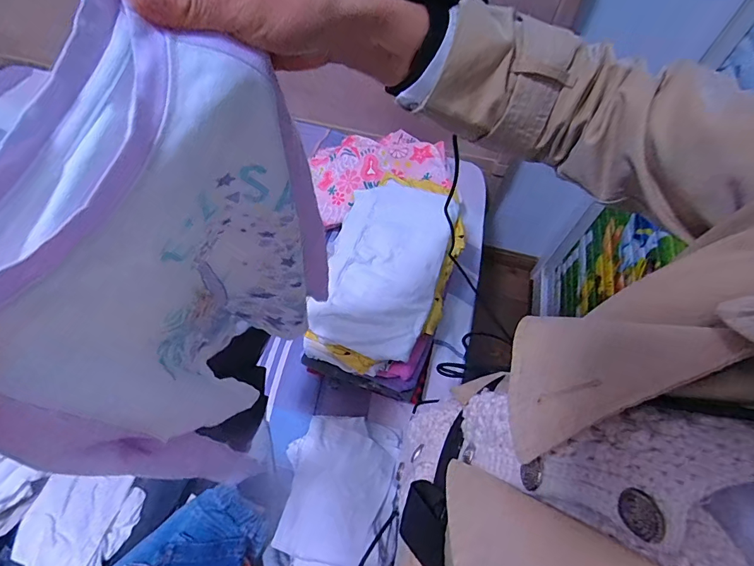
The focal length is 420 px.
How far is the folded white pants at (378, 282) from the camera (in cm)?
75.7
